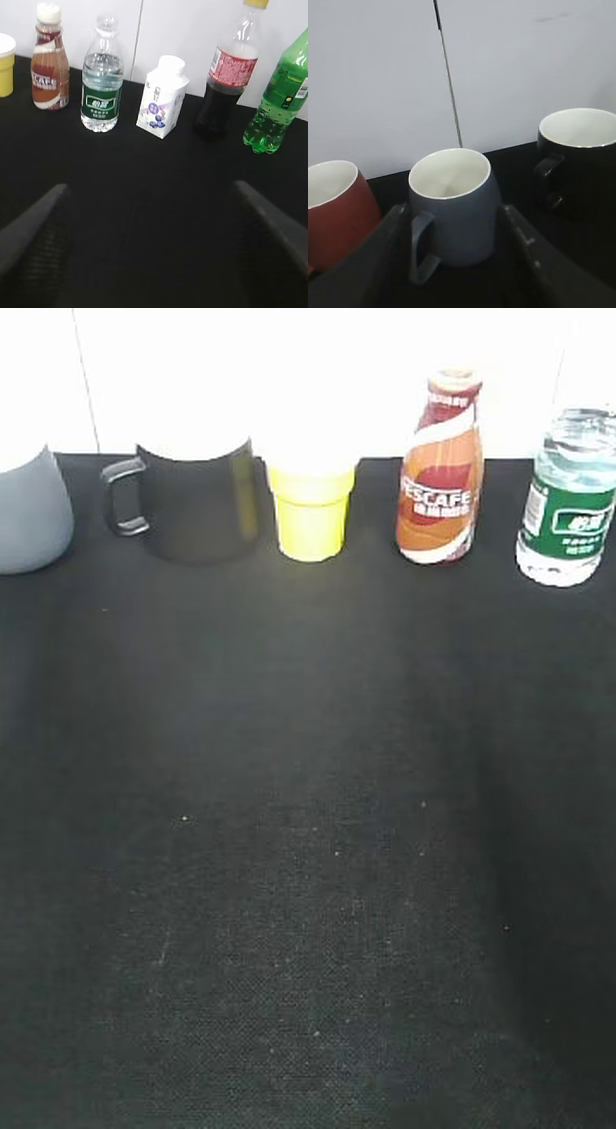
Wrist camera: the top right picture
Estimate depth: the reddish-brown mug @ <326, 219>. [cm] ~30.0 centimeters.
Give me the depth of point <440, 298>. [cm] ~29.0 centimeters.
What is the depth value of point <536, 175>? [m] ~0.318 meters.
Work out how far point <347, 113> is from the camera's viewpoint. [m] ~0.429 meters.
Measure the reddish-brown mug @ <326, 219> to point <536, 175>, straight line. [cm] ~19.8 centimeters.
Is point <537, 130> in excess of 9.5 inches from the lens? Yes.
